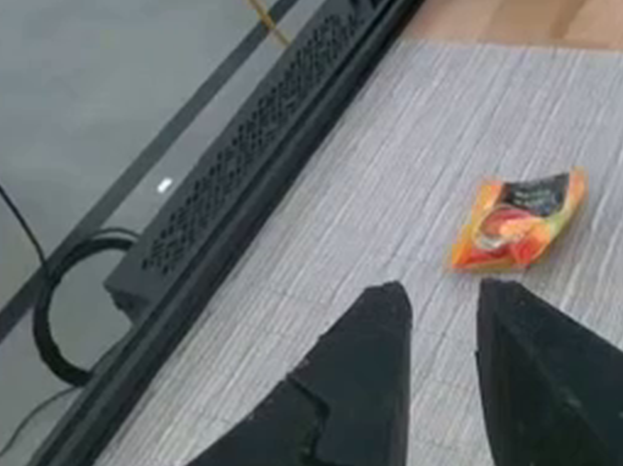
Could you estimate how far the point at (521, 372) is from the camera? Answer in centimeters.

8 centimeters.

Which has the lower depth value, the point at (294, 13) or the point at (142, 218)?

The point at (142, 218).

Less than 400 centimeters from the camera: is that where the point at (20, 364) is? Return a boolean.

True

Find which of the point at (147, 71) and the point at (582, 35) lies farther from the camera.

The point at (147, 71).

